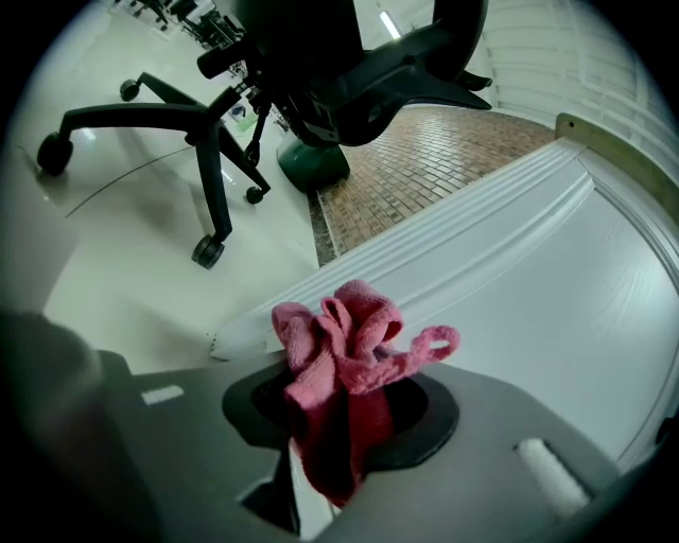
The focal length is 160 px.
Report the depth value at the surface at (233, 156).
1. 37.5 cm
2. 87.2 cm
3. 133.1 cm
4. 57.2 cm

1

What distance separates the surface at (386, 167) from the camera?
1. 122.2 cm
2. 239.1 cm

1

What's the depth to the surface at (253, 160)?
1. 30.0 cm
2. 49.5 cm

1

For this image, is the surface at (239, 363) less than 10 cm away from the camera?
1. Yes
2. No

1

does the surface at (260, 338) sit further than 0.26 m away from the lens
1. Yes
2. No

2

